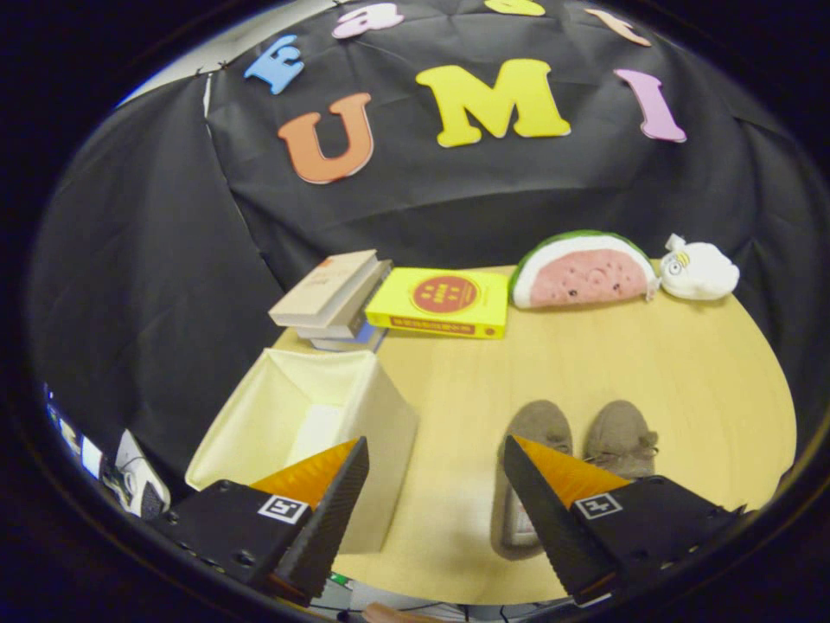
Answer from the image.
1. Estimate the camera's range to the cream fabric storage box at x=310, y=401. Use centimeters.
41 cm
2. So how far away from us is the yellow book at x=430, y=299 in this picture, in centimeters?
53 cm
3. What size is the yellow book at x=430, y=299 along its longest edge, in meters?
0.26 m
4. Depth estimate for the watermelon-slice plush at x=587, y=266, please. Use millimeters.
459 mm
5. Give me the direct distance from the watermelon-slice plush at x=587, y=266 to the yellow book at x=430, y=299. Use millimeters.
308 mm
